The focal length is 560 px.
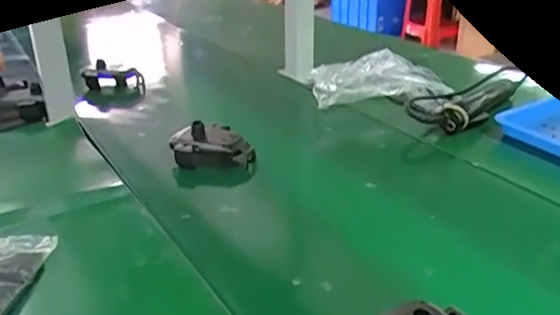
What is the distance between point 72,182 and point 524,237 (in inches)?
24.76

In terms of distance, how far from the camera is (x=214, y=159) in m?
0.765

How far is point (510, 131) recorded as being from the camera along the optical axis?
782 mm

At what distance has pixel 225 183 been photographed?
29.81 inches

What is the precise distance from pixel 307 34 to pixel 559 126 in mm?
471

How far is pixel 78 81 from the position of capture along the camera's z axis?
102.7cm

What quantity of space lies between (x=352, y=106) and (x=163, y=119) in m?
0.412

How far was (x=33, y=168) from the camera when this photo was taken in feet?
2.572

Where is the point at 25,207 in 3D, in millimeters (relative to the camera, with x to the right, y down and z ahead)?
(-288, 56, 630)

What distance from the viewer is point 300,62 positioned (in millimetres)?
1074

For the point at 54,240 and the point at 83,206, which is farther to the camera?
the point at 83,206

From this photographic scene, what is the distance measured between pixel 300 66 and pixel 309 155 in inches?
6.78

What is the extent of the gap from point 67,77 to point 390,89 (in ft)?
1.867

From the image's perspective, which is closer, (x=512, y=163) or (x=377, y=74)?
(x=512, y=163)

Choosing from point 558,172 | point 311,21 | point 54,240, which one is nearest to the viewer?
point 54,240

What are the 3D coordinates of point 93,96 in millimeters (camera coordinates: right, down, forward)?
(-377, -123, 1124)

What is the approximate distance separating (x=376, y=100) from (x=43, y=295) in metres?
0.610

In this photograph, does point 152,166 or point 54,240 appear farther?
point 152,166

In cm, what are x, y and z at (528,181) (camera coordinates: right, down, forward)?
(30.2, 2.9, 67.5)

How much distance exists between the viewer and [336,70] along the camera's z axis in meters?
0.935

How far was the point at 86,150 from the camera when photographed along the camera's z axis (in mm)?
812

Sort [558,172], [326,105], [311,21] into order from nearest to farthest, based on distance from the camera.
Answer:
1. [558,172]
2. [326,105]
3. [311,21]

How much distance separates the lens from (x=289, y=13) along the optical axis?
106.8 cm
